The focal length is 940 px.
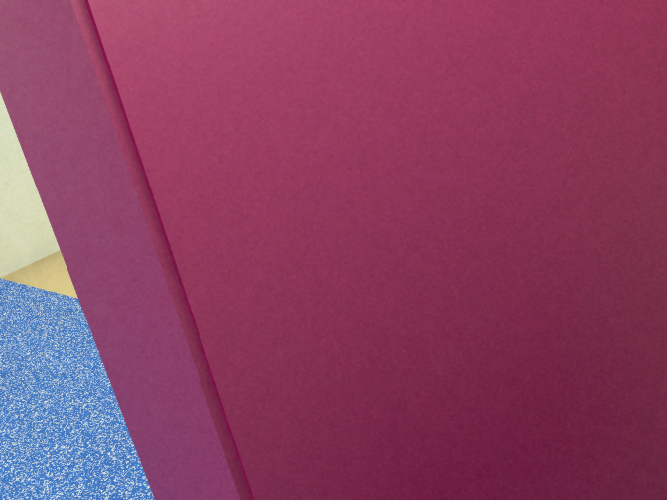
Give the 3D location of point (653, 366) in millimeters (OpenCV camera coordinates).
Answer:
(128, 47, 373)

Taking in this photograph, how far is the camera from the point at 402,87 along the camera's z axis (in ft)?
0.967

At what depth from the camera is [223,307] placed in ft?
0.931

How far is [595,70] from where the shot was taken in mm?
327

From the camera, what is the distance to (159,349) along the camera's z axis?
13.23 inches

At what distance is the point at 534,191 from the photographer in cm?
32.7

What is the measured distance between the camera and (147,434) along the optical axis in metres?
0.465

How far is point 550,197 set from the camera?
0.331 metres

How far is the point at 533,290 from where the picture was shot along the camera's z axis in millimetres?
336

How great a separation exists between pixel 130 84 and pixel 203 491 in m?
0.178

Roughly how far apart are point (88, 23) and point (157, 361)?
0.141 metres

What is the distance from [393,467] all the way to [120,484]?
0.555 metres

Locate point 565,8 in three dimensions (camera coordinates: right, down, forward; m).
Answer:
(0.078, -0.082, 0.316)

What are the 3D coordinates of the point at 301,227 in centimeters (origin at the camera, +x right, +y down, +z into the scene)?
(-1.0, -0.7, 28.9)

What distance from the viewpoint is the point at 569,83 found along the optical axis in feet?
1.062

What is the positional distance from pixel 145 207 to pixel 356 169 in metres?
0.066
